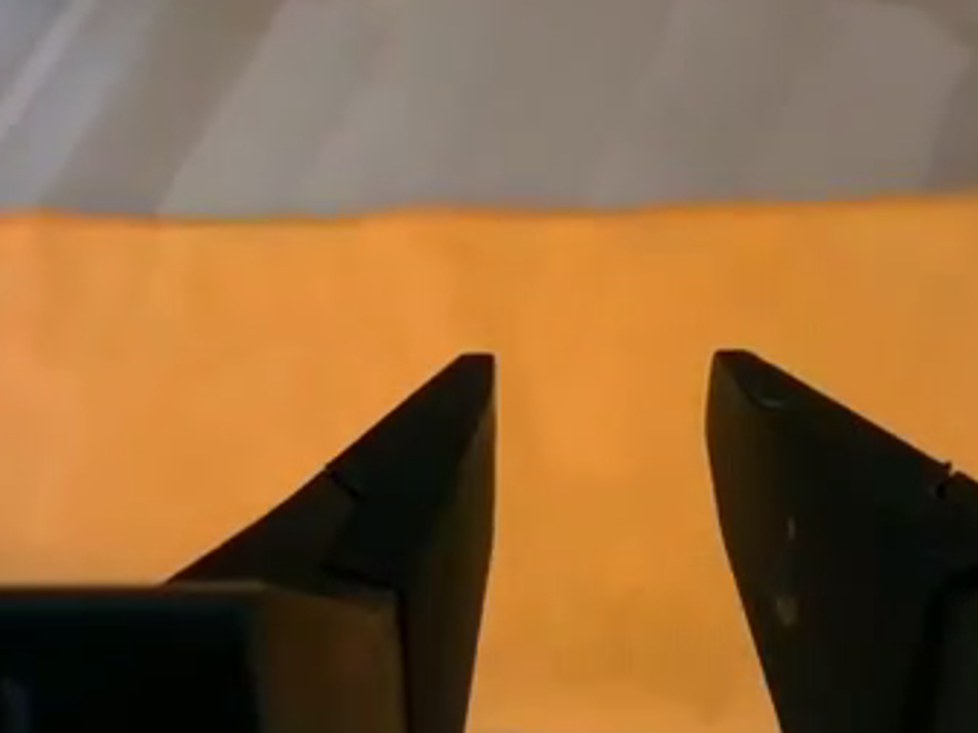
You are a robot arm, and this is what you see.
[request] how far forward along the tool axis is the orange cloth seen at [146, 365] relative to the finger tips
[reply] 0.180 m along the approach axis.
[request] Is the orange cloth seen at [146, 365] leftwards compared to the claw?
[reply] yes
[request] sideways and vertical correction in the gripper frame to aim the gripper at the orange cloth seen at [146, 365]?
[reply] It's 0.130 m to the left and 0.088 m down in the gripper's frame.
